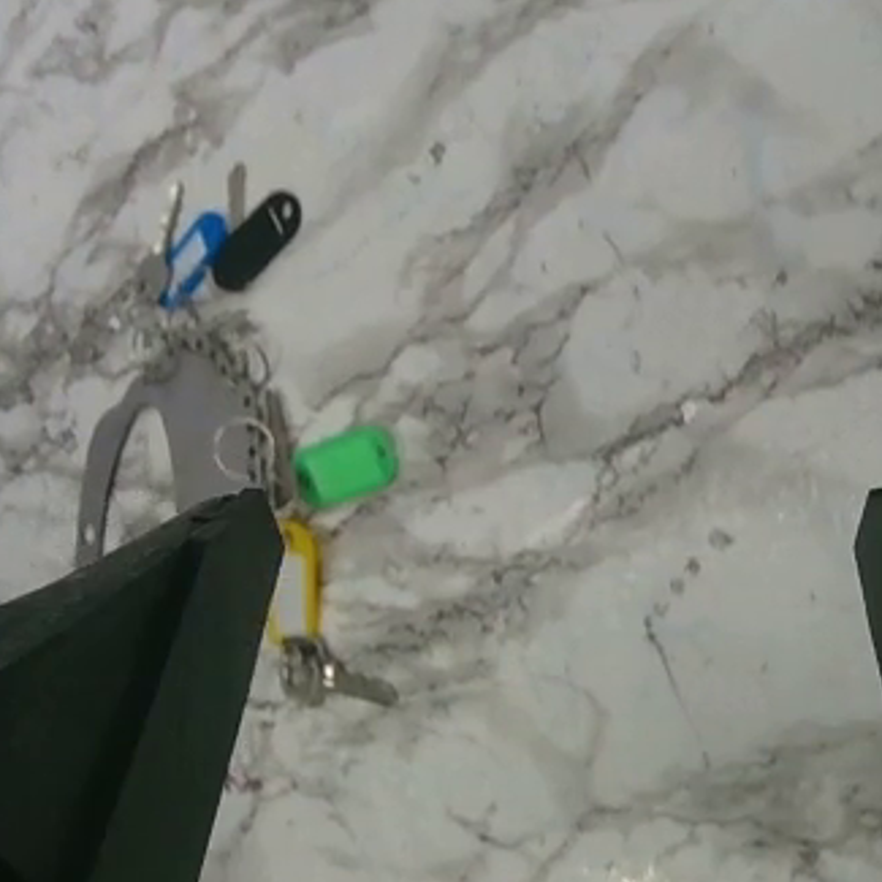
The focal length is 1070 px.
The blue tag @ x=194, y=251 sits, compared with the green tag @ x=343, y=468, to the left in the photo.
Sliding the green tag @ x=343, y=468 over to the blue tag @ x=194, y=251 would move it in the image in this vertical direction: up.
